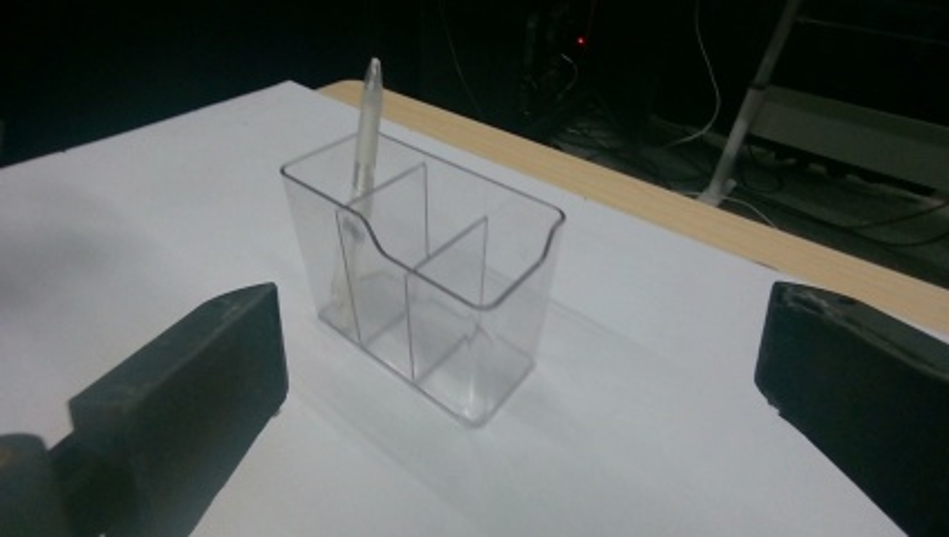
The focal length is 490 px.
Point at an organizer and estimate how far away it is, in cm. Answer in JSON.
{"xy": [403, 287], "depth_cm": 21.0}
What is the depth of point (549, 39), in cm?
177.1
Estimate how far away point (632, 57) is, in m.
1.632
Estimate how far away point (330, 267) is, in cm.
24.8
